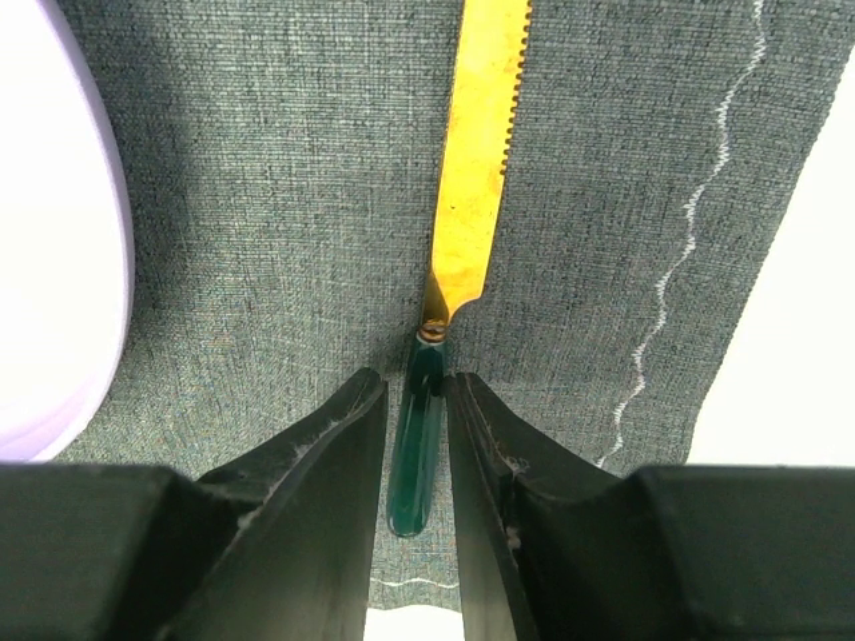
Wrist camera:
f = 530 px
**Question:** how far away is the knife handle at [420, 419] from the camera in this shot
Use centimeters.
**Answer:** It's roughly 15.4 centimeters from the lens.

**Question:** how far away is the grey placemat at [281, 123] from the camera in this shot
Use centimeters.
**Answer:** It's roughly 12.2 centimeters from the lens.

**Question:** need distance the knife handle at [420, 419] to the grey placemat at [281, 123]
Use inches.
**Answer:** About 3.5 inches apart.

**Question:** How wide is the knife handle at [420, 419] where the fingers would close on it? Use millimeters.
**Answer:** Roughly 12 millimeters.

